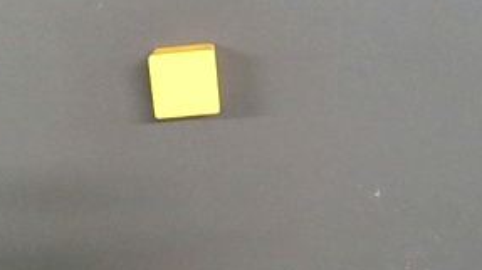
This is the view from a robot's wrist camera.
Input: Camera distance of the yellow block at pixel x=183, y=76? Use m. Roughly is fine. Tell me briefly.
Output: Looking through the camera, the yellow block at pixel x=183, y=76 is about 0.50 m away.
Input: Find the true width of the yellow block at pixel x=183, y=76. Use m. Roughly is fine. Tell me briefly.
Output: To grasp the yellow block at pixel x=183, y=76, the gripper must open about 0.05 m.
